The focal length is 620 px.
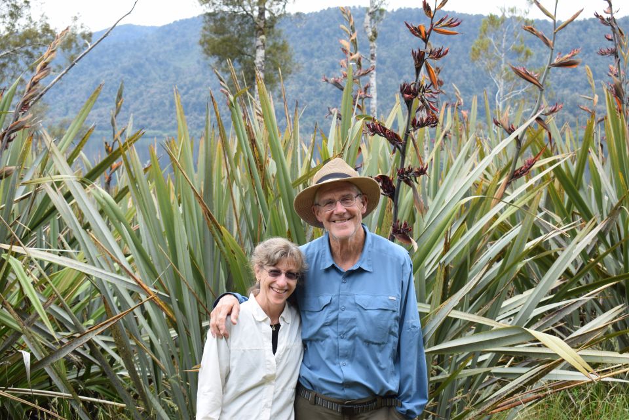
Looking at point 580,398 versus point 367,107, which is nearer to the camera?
point 580,398

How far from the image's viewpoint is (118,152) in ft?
8.89

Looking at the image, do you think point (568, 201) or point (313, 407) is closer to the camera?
point (313, 407)

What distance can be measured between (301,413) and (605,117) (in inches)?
105

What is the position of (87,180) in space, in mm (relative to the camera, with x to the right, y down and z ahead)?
(-900, -116, 2449)

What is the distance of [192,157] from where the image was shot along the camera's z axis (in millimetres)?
2625

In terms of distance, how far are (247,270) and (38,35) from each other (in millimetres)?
26145

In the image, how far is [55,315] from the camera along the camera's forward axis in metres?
2.54

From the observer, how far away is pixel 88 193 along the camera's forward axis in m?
3.52

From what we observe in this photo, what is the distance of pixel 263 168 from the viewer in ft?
8.27

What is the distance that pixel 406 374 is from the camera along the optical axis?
204cm

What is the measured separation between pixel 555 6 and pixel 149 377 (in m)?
2.69

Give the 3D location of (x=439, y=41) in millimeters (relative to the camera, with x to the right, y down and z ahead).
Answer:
(14238, -19170, 70500)

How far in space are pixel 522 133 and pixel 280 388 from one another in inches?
72.1

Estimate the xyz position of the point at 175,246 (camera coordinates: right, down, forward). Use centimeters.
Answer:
(-53, 14, 236)

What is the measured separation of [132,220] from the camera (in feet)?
13.1

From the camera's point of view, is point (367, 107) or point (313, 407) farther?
point (367, 107)

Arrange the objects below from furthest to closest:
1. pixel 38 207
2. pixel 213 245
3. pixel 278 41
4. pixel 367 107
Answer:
pixel 278 41 → pixel 367 107 → pixel 38 207 → pixel 213 245

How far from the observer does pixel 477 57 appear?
130 feet

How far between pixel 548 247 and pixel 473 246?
3.92ft

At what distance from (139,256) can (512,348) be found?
143 centimetres

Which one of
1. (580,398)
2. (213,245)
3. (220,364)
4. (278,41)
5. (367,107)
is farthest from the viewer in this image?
(278,41)

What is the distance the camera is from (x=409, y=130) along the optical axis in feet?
7.64
